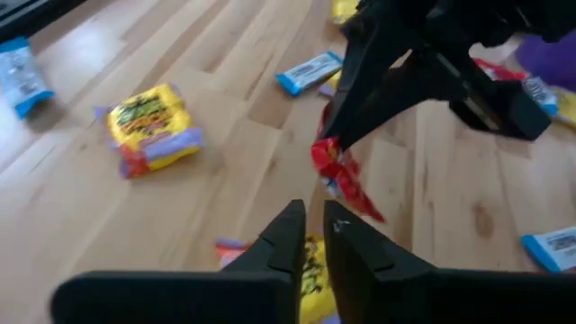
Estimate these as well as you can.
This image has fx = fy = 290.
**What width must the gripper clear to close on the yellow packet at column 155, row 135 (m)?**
0.061 m

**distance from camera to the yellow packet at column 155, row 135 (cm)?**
22.8 cm

